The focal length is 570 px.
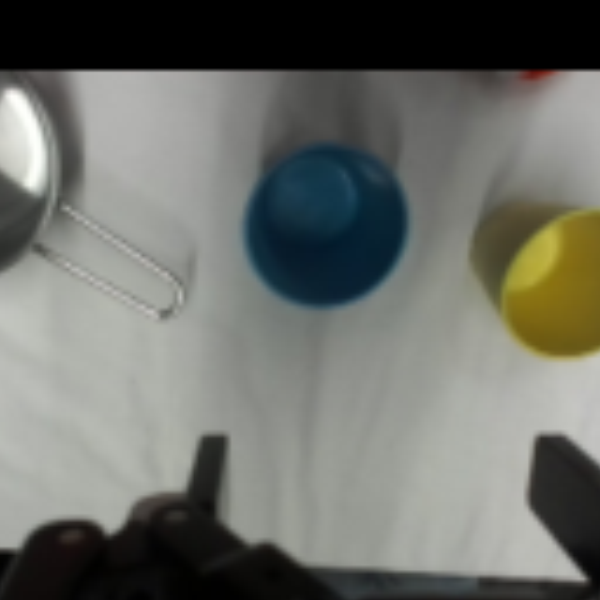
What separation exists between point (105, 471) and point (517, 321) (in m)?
0.307

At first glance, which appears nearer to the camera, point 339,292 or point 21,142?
point 339,292

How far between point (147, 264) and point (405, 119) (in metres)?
0.180

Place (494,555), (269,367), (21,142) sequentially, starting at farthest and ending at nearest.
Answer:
(494,555) → (269,367) → (21,142)

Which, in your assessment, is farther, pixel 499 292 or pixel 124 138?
pixel 124 138

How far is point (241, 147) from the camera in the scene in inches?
13.78

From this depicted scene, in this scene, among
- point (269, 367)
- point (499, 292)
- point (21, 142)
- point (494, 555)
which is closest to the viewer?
point (499, 292)

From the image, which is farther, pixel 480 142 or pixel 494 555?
pixel 494 555

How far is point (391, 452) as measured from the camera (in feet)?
1.367

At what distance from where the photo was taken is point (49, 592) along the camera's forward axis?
0.080 meters

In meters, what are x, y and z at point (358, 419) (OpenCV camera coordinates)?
(0.043, 0.088, 0.408)

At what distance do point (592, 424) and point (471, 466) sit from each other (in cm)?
9.3

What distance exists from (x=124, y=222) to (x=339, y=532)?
0.934ft

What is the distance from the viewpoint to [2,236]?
13.44 inches

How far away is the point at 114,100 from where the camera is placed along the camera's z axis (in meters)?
0.340

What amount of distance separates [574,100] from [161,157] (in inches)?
9.57

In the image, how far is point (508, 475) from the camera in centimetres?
42.8

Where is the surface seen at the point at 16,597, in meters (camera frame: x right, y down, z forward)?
(-0.042, 0.044, 0.079)

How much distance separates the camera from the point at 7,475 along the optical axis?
1.345 feet

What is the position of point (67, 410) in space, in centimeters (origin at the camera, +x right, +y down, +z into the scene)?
(-16.7, 7.9, 39.6)

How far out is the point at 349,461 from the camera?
418 millimetres

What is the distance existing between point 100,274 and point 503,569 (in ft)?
1.301

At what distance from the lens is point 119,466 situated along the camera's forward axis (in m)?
0.411
